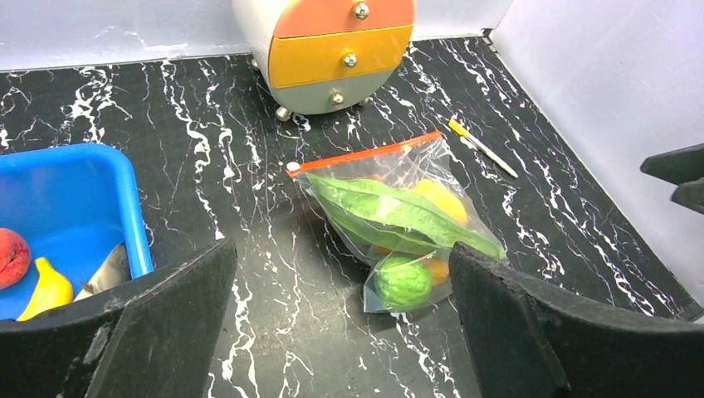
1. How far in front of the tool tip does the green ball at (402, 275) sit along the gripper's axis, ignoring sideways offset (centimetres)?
12.5cm
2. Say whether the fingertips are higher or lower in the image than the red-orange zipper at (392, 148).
lower
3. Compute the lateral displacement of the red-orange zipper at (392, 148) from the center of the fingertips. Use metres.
right: 0.067m
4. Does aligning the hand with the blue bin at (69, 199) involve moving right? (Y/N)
N
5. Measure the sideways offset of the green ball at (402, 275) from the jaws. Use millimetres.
right: 68mm
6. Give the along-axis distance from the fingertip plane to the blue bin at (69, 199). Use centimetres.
17.1cm
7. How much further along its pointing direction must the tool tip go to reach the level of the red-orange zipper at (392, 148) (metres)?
0.309m
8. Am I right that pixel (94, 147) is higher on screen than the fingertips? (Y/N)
Y
